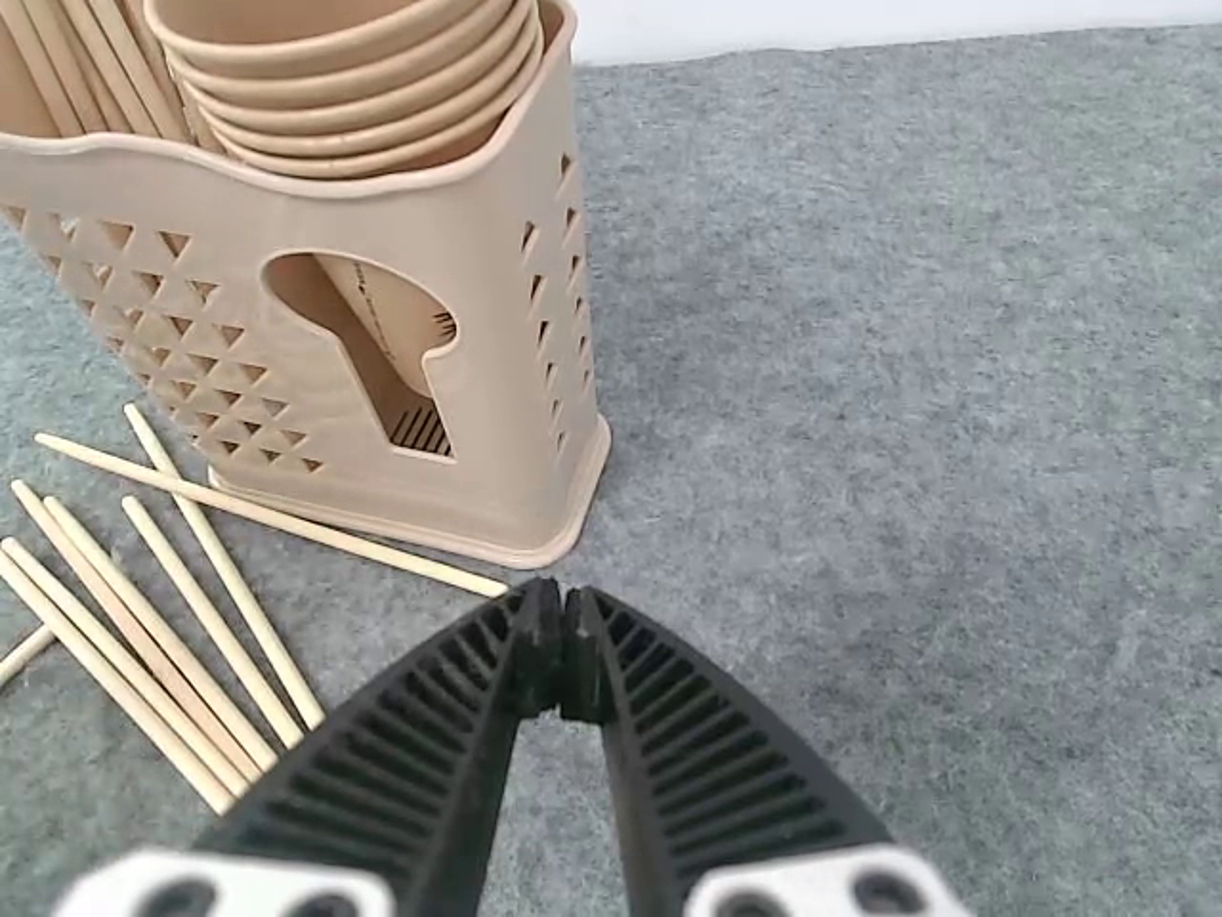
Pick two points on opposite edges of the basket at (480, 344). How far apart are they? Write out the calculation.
Real size ≈ 14.0 cm
Opposite edges: (84, 312), (587, 280)
Size in pixels = √((587 − 84)² + (312 − 280)²) = 504 px
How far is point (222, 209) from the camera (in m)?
0.188
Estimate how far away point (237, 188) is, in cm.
18.1
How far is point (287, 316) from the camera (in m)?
0.215
